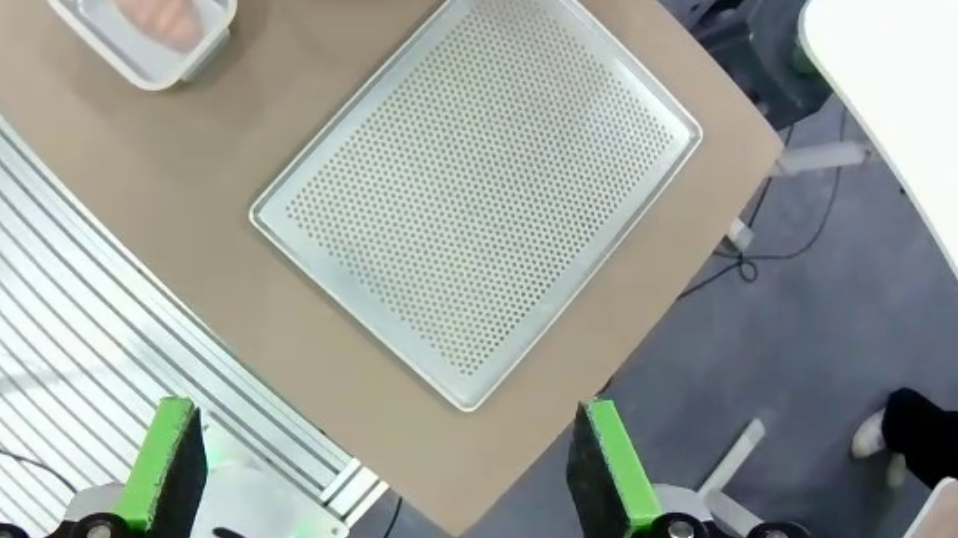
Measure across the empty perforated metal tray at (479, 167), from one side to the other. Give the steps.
True span ≈ 30.9 cm
Edges: (373, 76), (593, 276)
Span in the image = √((593 - 373)² + (276 - 76)²) = 297 px
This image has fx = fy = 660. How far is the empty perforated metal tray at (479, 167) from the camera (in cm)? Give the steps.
Distance = focal length · true span / span in the image = 660 · 30.9 / 297 = 68.7 cm
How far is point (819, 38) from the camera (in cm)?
69.6
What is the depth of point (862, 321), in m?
1.62
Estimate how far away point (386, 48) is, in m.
0.66
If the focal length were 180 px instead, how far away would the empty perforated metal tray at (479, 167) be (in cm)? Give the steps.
Distance = focal length · true span / span in the image = 180 · 30.9 / 297 = 18.7 cm
